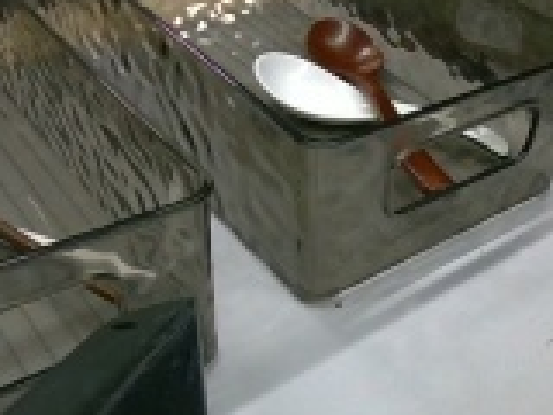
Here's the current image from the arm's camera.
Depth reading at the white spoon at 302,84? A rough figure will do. 40 centimetres
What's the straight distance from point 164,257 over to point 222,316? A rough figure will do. 7 centimetres
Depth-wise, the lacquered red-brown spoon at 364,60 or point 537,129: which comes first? point 537,129
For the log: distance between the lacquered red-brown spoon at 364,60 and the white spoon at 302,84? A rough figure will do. 4 centimetres
